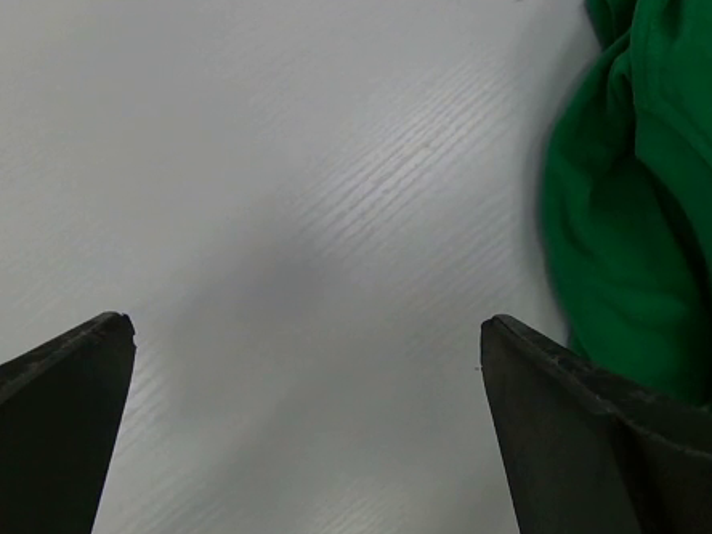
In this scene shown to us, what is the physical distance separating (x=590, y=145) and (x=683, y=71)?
0.05m

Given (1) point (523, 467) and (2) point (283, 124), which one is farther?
(2) point (283, 124)

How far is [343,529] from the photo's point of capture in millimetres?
285

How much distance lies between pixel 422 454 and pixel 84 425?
0.662 ft

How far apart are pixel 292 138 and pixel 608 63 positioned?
6.07 inches

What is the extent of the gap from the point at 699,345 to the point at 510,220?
0.10m

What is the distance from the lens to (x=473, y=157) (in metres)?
0.31

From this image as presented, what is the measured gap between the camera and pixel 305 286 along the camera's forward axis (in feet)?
0.96

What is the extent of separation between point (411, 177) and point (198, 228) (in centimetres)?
10.4

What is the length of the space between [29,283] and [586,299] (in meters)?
0.25

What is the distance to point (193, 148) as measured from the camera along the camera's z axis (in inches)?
11.31

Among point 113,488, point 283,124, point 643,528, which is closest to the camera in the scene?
point 643,528

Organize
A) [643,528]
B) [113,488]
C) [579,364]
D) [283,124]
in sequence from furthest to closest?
[283,124], [113,488], [579,364], [643,528]

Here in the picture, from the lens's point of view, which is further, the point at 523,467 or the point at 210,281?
the point at 210,281

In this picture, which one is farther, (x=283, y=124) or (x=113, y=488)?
(x=283, y=124)

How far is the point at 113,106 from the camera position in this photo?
283mm

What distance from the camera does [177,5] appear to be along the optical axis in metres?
0.29

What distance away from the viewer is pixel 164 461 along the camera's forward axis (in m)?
0.27

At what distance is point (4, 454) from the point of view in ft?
0.30

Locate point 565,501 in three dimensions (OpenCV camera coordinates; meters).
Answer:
(0.033, 0.037, 0.101)

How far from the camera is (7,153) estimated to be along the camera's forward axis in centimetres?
27.3

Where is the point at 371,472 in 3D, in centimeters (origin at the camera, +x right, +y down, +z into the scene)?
(0.7, 9.4, 28.9)

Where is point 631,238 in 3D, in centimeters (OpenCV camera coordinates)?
(12.9, -1.4, 29.9)
